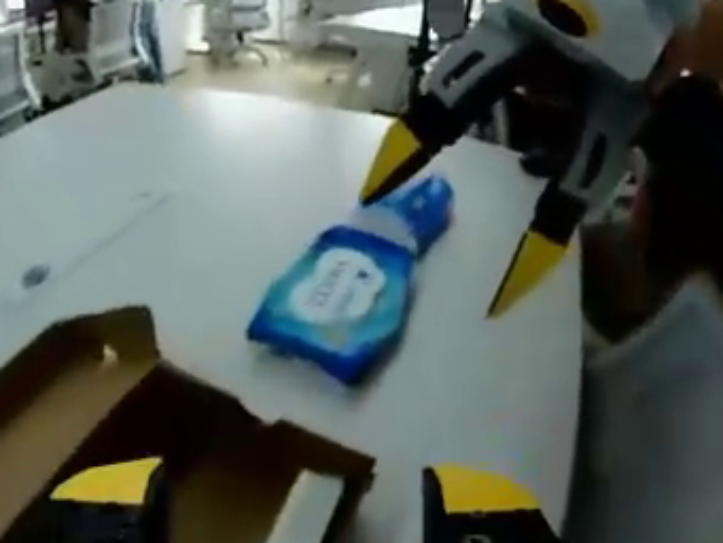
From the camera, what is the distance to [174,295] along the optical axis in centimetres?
44.1

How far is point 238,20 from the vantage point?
3.876 meters

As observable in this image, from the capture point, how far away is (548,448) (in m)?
0.341

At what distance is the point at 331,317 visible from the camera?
389 mm

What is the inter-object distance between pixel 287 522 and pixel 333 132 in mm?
713

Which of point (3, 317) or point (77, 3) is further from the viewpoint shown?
point (77, 3)

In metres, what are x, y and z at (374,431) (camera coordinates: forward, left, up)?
(0.347, -0.013, -0.130)

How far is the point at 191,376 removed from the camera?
260 mm

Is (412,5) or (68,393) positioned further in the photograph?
(412,5)

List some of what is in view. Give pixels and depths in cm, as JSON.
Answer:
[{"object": "smaller blue packet", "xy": [425, 211], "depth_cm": 54.5}, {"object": "wipes pack", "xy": [338, 298], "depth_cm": 40.7}]

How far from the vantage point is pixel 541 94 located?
20.9 cm

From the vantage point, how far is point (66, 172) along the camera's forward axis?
63.8cm

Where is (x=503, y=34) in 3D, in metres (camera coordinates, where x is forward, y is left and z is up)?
(0.185, -0.072, 0.111)

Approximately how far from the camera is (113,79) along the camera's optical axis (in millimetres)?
2589

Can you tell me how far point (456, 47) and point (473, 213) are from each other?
44.8 centimetres

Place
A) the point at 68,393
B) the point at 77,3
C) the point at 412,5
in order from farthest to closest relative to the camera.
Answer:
the point at 412,5
the point at 77,3
the point at 68,393

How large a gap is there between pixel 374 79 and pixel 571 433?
244.4 cm

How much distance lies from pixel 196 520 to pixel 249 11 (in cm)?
467.9
